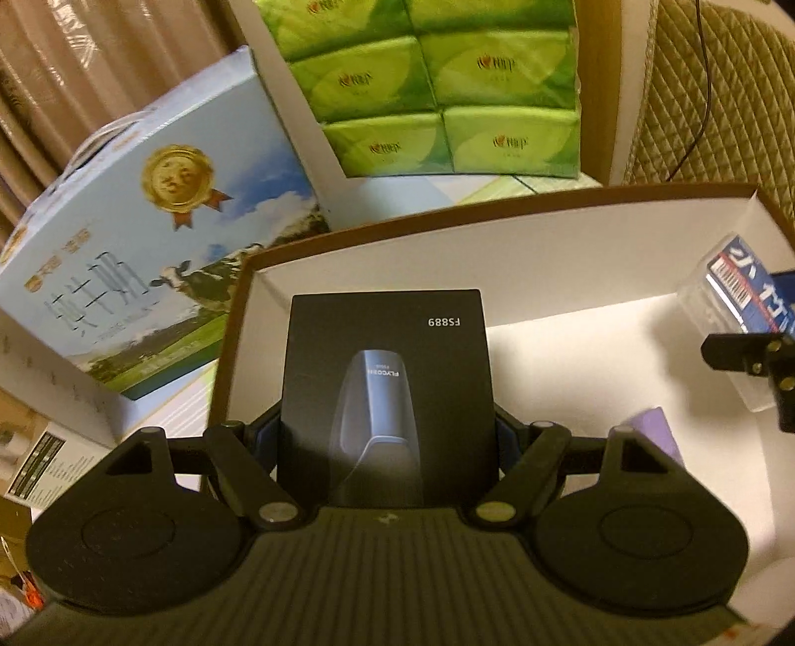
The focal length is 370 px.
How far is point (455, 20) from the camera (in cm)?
21.9
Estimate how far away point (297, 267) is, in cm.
20.8
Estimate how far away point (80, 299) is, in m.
0.209
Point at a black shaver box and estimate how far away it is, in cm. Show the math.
Position in the image: (387, 400)
Edge pixels: (282, 402), (492, 397)
Apparent size = sqrt((492 - 282)**2 + (402 - 397)**2) = 210 px
Physical size ~ 7.4 cm
Distance = focal length * physical size / apparent size = 370 * 7.4 / 210 = 13.0 cm
